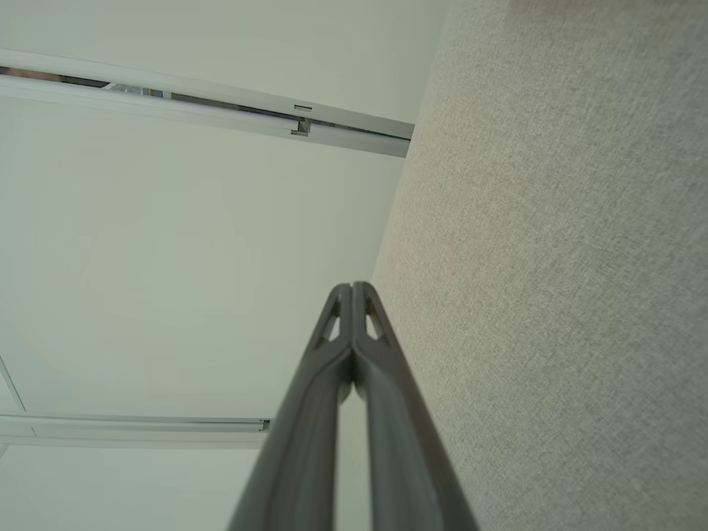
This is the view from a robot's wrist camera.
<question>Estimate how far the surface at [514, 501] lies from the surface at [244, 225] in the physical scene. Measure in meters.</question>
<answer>0.767 meters</answer>
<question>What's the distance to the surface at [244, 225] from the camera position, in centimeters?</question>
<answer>85.1 centimeters</answer>
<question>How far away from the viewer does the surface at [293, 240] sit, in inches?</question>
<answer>35.1 inches</answer>
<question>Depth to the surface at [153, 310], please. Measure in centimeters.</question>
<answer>94.3 centimeters</answer>
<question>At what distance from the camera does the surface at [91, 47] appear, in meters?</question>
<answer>0.616 meters</answer>
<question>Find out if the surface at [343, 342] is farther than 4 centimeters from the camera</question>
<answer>Yes</answer>
